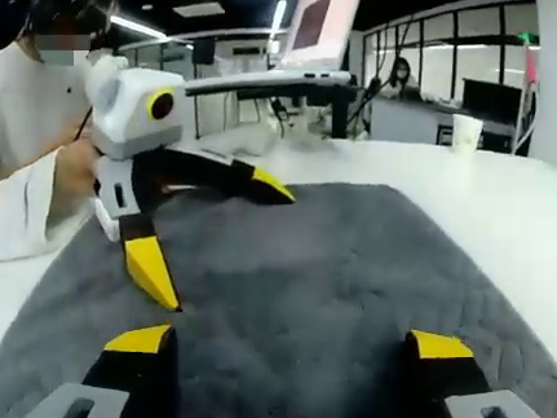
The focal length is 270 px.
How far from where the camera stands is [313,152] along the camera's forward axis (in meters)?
0.446

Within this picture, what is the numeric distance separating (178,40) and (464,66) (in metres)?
6.057

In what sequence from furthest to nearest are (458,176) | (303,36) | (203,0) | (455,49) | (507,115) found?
(203,0) > (455,49) > (507,115) > (303,36) > (458,176)

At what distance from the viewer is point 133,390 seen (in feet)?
0.210

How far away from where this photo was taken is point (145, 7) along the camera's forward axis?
368.8cm

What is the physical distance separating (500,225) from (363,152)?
274 mm

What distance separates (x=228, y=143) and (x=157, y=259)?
28.2 centimetres

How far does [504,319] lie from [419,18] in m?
5.693

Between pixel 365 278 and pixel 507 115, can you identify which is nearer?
pixel 365 278

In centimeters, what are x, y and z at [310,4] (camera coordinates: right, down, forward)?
(6.8, -44.0, 46.8)

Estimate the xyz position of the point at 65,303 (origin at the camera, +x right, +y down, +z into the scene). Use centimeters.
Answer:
(-14.2, 6.3, 13.3)

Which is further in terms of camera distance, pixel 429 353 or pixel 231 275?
pixel 231 275

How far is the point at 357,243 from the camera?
0.202 metres

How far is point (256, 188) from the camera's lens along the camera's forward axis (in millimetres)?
258

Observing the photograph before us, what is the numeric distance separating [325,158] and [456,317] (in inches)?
12.54

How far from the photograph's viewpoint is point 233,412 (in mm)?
90

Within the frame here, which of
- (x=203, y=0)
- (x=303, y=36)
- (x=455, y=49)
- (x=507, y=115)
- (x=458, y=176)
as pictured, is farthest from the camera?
(x=203, y=0)

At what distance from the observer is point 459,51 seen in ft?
9.840

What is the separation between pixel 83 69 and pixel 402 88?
278.4 centimetres

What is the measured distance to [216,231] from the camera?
218mm

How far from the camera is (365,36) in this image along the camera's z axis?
5.609 meters

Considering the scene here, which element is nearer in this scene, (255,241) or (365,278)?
(365,278)

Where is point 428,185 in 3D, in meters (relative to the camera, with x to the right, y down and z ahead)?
(0.199, -0.031, 0.325)
